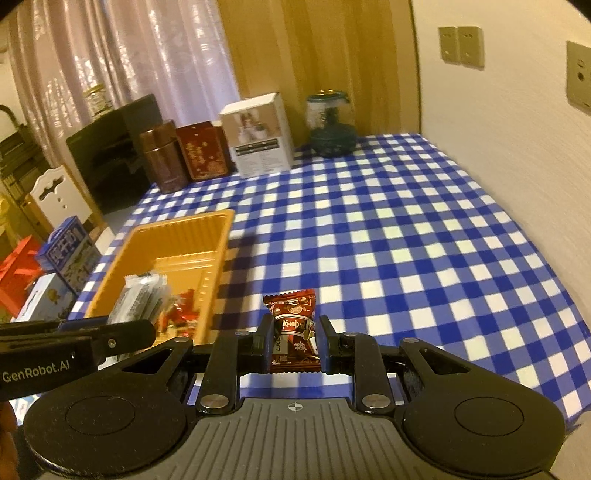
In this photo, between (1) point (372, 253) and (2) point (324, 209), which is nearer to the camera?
(1) point (372, 253)

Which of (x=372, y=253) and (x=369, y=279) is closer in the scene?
(x=369, y=279)

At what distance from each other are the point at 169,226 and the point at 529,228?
64.1cm

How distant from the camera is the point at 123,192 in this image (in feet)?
2.969

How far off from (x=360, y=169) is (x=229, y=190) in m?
0.316

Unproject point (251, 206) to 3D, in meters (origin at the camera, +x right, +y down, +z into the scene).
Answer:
(-0.090, -0.103, 0.571)

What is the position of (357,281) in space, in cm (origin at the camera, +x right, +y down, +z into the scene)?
(8.5, 3.6, 36.7)

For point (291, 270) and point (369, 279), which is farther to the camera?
point (291, 270)

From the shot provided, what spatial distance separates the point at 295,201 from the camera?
0.550 metres

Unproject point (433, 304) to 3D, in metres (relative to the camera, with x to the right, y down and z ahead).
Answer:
(0.173, 0.061, 0.311)

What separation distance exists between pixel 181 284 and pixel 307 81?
0.597 m

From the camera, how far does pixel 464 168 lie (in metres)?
0.533

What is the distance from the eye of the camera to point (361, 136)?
0.747m

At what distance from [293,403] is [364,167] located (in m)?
0.621

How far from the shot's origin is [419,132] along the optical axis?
2.390 feet

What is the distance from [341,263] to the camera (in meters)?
0.398

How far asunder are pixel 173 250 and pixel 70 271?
0.655m

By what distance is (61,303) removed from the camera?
68.7 cm

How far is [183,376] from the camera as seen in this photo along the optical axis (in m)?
0.073

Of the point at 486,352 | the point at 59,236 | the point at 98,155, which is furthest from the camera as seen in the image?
the point at 98,155

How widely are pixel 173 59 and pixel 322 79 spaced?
1.149 m

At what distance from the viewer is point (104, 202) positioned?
0.925 metres

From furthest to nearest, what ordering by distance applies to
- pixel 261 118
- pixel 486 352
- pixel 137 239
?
pixel 261 118 > pixel 137 239 > pixel 486 352
